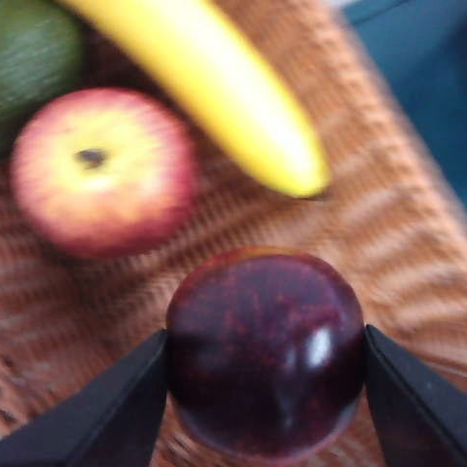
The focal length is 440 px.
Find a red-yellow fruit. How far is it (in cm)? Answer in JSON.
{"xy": [99, 170], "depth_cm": 16.0}
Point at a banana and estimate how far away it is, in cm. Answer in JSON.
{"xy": [212, 87], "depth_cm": 19.1}
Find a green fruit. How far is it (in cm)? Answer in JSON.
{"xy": [8, 72], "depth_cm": 17.9}
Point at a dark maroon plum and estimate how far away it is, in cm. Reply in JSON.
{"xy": [266, 351], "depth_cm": 10.0}
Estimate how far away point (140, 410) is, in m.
0.097
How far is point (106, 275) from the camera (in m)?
0.221
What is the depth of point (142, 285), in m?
0.222
